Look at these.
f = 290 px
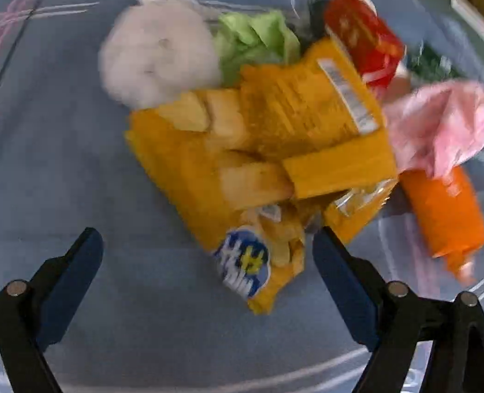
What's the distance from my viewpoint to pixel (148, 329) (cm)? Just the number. 13
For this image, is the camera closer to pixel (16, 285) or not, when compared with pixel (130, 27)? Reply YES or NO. YES
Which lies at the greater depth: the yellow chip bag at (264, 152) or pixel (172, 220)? pixel (172, 220)
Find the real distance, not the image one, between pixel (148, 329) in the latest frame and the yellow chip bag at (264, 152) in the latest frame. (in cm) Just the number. 10
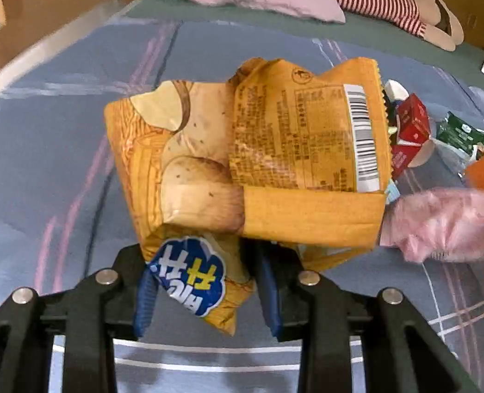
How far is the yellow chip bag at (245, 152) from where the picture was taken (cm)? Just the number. 9
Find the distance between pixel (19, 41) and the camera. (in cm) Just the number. 30
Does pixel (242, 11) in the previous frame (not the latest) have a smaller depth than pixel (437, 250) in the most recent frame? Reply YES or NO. NO
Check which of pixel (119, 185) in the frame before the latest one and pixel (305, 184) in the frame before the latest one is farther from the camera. pixel (119, 185) in the frame before the latest one
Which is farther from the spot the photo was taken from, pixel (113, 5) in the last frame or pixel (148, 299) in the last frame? pixel (113, 5) in the last frame
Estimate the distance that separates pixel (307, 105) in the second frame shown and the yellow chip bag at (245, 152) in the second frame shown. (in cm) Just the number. 3
